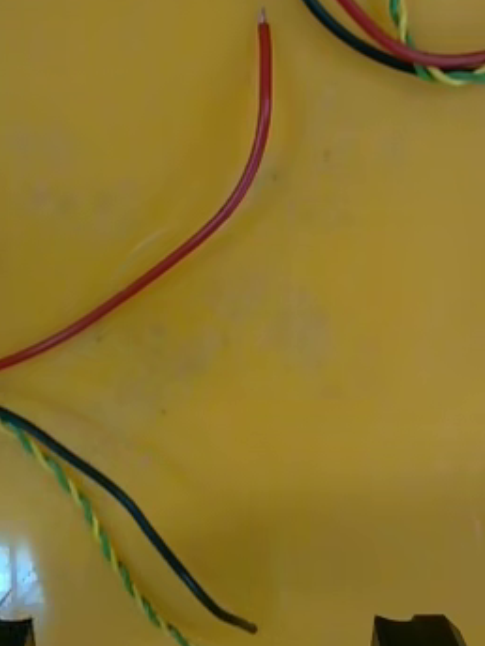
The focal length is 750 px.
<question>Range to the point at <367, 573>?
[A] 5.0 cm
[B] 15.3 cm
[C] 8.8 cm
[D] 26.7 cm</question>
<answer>B</answer>
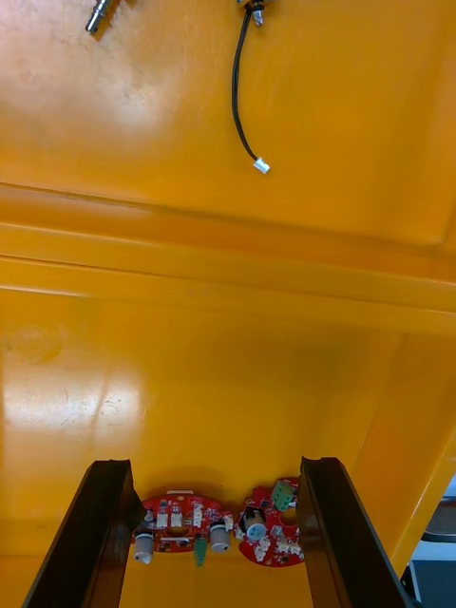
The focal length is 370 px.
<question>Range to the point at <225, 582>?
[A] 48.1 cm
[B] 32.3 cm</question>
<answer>B</answer>
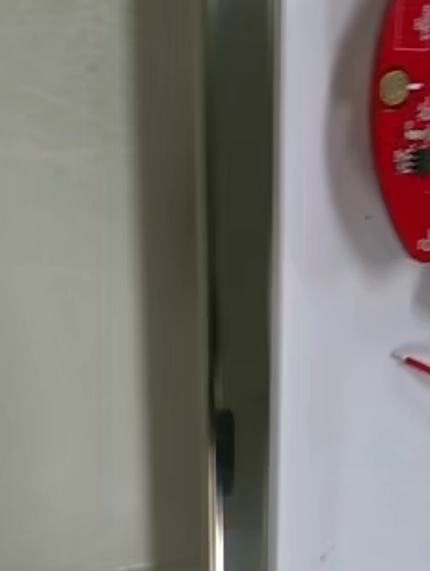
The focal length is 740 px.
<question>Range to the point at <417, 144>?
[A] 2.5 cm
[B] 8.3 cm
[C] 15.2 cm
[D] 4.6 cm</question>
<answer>C</answer>
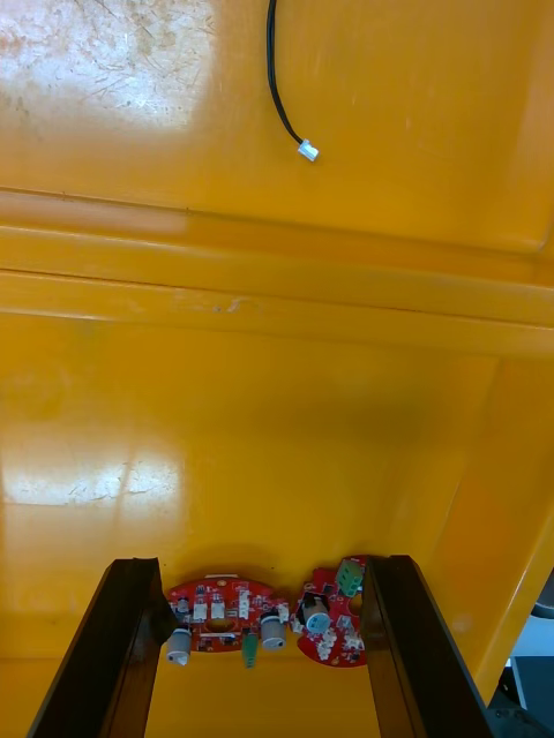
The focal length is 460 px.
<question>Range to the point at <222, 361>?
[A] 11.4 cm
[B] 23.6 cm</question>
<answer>B</answer>
